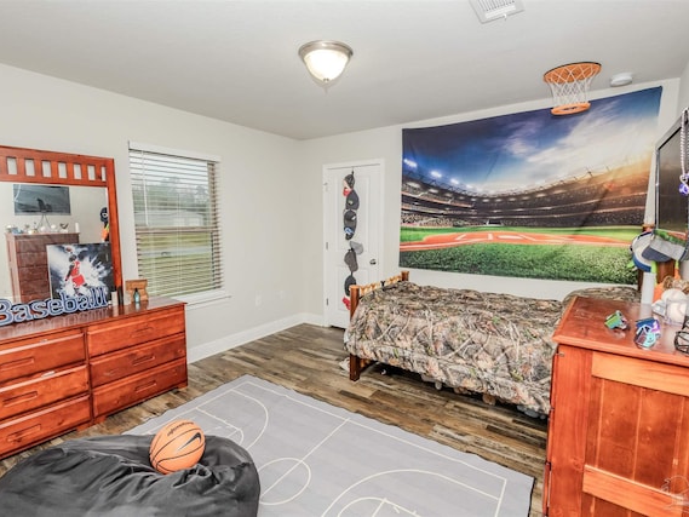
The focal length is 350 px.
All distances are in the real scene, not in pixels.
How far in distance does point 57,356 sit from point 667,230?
3.59 meters

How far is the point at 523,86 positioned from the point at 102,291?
3.89 metres

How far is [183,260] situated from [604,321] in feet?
11.7

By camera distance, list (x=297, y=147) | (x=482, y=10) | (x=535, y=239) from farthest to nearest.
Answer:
(x=297, y=147) > (x=535, y=239) > (x=482, y=10)

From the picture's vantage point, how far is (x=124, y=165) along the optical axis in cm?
310

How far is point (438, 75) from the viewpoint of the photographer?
266cm

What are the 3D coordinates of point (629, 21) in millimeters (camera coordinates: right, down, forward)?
(1593, -1330, 1958)

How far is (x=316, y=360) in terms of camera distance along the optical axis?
3747mm

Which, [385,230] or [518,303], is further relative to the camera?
[385,230]

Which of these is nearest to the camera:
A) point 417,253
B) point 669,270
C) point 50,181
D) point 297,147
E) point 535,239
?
point 669,270

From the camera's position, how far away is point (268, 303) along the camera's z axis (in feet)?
15.1

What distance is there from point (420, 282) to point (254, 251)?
2088 millimetres

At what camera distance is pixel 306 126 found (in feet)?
13.5

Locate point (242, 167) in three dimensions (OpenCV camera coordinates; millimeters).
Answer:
(-1220, -1086, 4133)

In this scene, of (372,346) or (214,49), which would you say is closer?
(214,49)

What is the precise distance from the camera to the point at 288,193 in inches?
190

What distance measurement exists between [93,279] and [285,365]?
1.89 metres

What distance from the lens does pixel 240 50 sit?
221cm

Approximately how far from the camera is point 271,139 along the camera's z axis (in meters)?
4.49

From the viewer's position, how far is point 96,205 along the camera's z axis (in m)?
2.86

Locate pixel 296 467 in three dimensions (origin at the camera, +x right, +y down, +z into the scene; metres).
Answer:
(-0.30, 1.27, 2.10)

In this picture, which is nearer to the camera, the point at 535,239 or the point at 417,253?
the point at 535,239

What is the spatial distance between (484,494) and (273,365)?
7.51 ft
